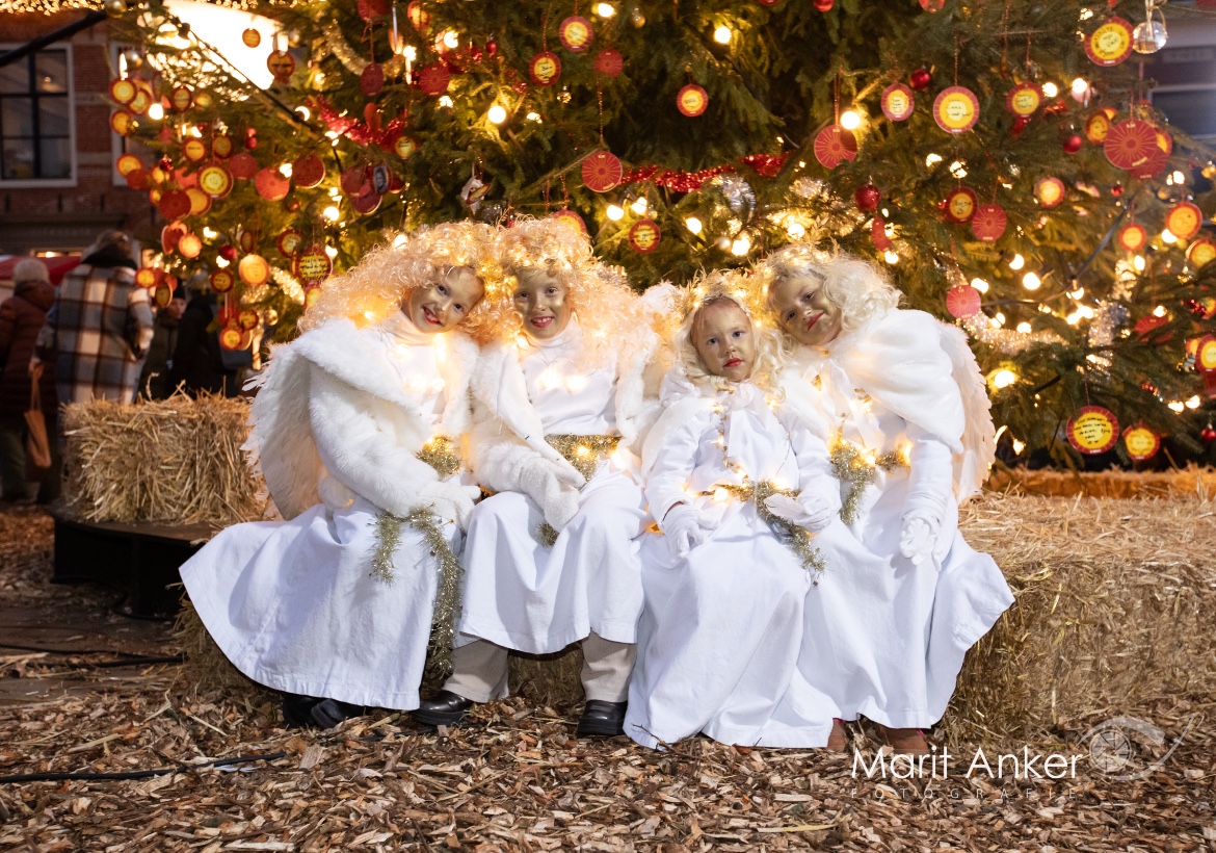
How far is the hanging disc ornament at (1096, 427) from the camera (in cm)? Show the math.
Opposite edges: (1066, 430), (1119, 430)
Actual span: about 21.6 cm
Apparent span = 1119 - 1066 = 53 px
Focal length: about 1130 px
Depth = focal length * actual span / apparent span = 1130 * 21.6 / 53 = 460.5 cm
